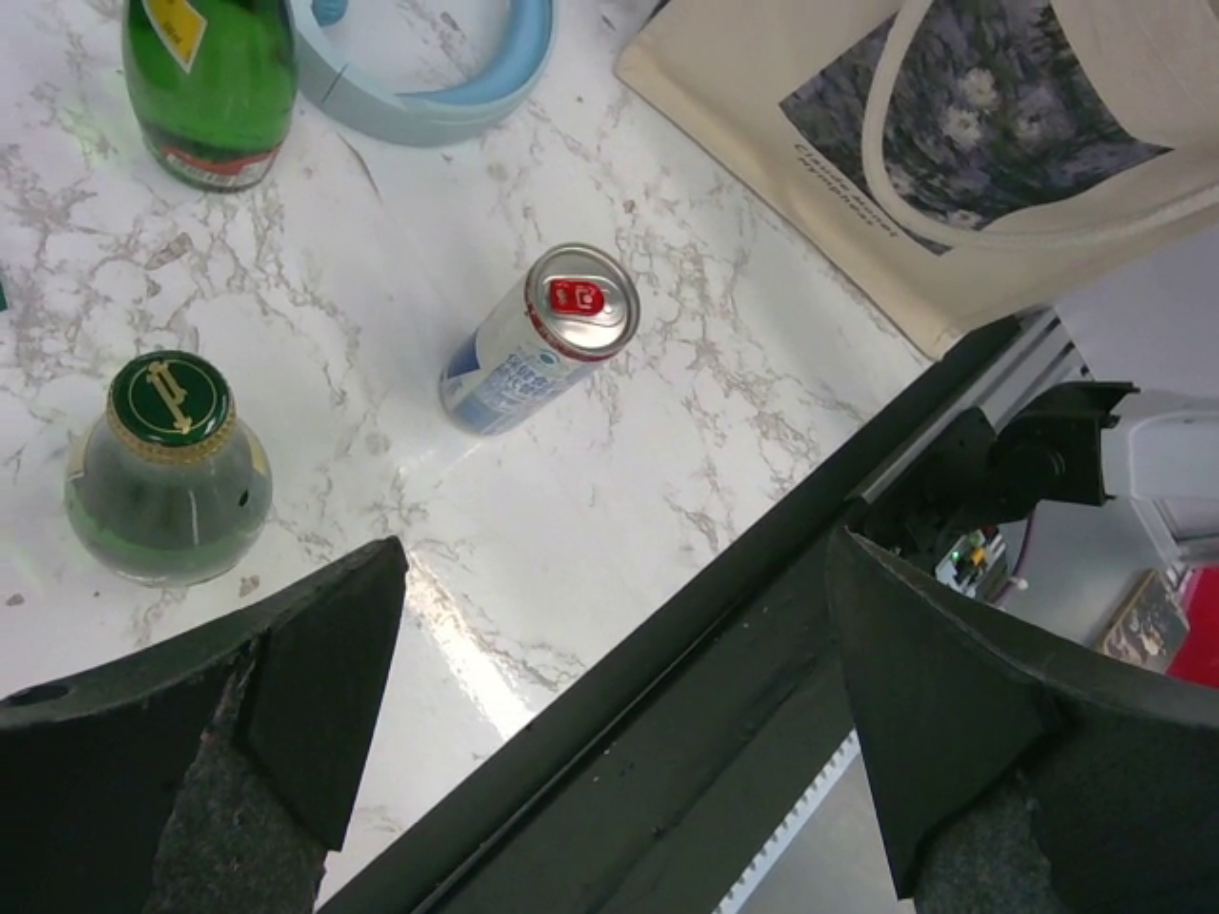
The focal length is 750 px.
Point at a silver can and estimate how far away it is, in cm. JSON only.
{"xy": [541, 339], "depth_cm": 30.7}
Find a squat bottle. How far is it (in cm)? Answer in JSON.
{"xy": [168, 473], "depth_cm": 19.9}
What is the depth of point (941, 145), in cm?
44.8
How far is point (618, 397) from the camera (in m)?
0.473
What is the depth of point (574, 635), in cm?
42.1
